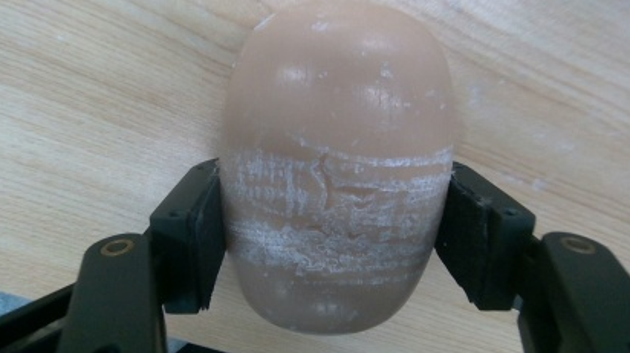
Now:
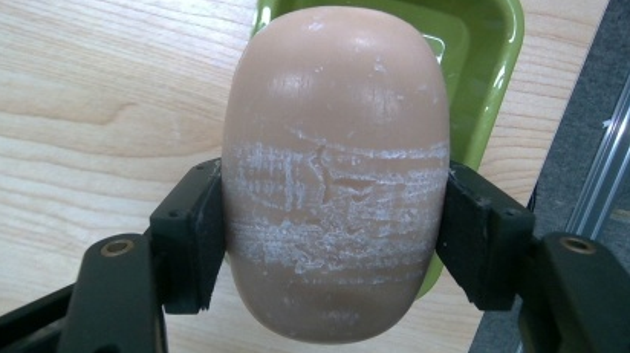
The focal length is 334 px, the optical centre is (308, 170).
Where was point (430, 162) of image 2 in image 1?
moved
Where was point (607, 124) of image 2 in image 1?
out of view
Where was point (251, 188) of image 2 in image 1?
moved
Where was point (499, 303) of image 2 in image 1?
on the gripper
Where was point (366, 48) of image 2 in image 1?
moved
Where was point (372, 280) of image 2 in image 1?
moved
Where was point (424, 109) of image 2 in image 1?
moved
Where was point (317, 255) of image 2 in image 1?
moved
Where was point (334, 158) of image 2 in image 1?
moved
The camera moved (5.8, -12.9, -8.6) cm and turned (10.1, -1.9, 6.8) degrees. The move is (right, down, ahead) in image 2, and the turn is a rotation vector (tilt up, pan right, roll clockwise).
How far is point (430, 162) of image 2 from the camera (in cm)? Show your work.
In image 1: it moved, so can't triangulate
Depth ≈ 7.4 cm
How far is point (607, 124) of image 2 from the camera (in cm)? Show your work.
In image 1: out of view, so can't triangulate
Depth ≈ 84.2 cm
